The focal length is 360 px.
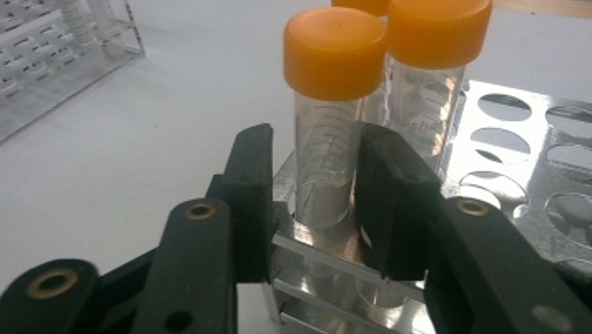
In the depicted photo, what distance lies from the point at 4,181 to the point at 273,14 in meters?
0.284

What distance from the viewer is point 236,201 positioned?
7.7cm

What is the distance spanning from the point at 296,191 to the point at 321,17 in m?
0.042

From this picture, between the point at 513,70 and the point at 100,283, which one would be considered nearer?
the point at 100,283

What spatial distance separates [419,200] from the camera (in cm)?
7.1

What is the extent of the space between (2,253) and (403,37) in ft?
0.731

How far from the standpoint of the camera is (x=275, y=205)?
0.338 ft

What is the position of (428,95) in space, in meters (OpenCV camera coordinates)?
(0.031, -0.017, 0.084)

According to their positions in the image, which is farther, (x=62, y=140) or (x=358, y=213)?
(x=62, y=140)

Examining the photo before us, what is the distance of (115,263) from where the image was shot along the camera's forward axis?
0.594ft

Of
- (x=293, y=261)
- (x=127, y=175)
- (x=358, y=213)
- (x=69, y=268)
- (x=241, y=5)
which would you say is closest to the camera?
(x=69, y=268)

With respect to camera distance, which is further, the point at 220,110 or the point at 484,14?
the point at 220,110

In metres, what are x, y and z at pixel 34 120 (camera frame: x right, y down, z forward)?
(-0.197, -0.035, 0.265)

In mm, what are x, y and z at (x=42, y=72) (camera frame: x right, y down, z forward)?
(-190, -71, 263)

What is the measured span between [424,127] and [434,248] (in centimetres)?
3.1

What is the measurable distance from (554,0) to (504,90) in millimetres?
383

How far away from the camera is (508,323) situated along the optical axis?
0.156ft

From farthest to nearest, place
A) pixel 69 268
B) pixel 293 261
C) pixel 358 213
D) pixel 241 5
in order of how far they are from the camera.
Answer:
pixel 241 5 > pixel 293 261 > pixel 358 213 > pixel 69 268

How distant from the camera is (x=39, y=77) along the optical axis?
0.262m

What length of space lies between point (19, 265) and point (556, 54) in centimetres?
40.2

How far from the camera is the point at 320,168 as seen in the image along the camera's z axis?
88 millimetres

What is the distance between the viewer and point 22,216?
204 millimetres

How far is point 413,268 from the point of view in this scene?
0.079 meters
